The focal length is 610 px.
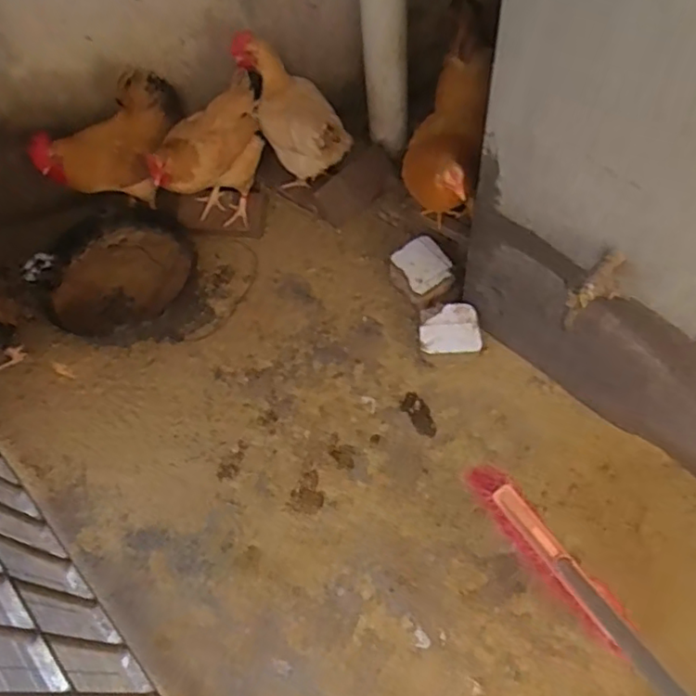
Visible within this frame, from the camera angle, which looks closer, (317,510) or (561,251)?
(561,251)

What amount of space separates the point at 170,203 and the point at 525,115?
1.073m

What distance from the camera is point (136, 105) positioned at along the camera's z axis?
149.5 centimetres

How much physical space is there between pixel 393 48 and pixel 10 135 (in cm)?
98.9

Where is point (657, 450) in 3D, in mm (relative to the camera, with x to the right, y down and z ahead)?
(638, 211, 1267)

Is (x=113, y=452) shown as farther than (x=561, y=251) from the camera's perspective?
Yes

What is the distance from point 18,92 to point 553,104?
129.7cm

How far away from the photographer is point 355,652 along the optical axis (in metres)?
1.156

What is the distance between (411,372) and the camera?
1442mm

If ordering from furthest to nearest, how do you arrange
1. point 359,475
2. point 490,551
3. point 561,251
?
1. point 359,475
2. point 490,551
3. point 561,251

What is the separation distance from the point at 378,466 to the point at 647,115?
2.785 ft

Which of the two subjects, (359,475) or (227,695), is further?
(359,475)

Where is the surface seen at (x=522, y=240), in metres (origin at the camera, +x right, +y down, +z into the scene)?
(0.325, -0.200, 1.147)

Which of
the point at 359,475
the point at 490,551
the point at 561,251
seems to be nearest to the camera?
the point at 561,251

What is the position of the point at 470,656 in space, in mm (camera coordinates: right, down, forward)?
(225, 564, 1124)

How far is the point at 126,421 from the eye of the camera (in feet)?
4.759

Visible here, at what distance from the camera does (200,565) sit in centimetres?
126.8

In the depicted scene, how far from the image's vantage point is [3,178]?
5.345 ft

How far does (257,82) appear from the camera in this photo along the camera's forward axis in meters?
1.466

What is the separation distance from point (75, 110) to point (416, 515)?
1303mm

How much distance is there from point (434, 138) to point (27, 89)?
3.371 feet

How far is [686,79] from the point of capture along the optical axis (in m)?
0.728

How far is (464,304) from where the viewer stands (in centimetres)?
143.2
